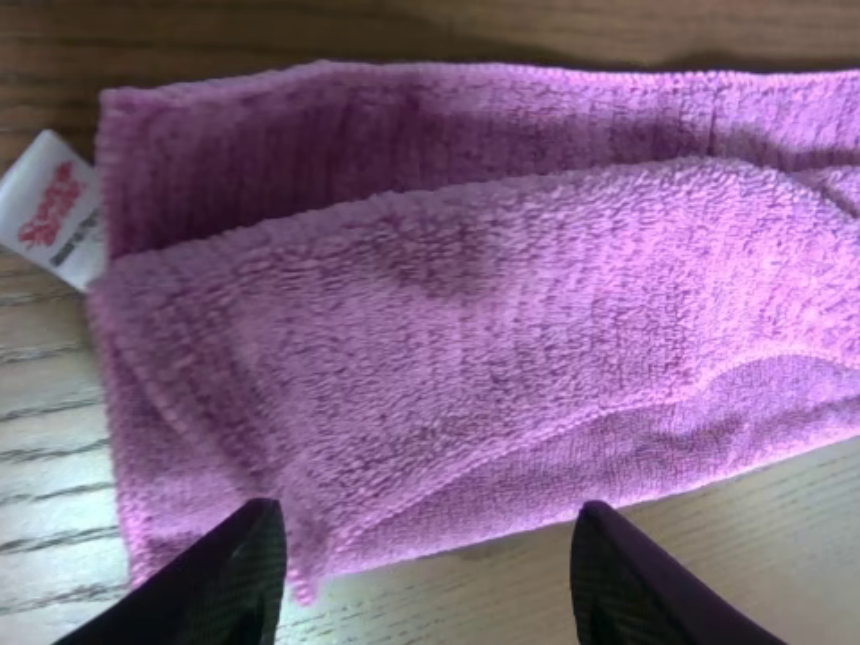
By how much should the gripper move forward to bring its tips level with the purple cloth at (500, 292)? Reply in plain English.
Answer:
1.9in more.
Does the extended centerline of the gripper come within 2in of the white tag?
Answer:
No.
Given the gripper's current pointing direction, how far ahead of the fingertips is the white tag? Reply in plain English.
Answer:
Approximately 1.6in.
how about the purple cloth, up or down from the gripper axis in the gripper cam? Reply in plain English.
Answer:
It's up.
How much do the fingers need to go left or right to get in line with the purple cloth? Reply in plain English.
Answer:
Approximately 0.7in to the right.
